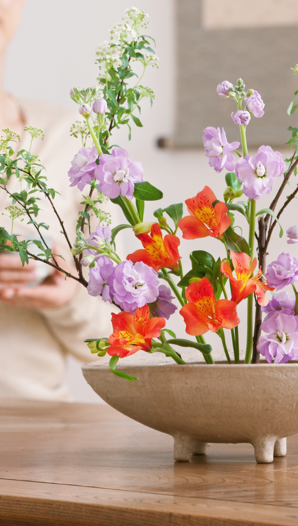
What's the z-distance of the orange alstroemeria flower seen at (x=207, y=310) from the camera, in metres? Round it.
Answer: 0.81 metres.
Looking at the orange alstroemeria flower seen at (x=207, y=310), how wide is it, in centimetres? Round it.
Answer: 6 centimetres.
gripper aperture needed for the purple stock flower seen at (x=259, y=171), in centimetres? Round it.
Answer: 5 centimetres.
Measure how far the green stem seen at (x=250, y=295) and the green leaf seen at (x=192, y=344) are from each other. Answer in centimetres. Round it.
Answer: 8 centimetres.
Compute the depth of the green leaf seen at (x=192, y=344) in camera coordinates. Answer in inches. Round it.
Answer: 32 inches.
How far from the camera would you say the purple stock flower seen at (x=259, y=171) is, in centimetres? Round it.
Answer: 80 centimetres.
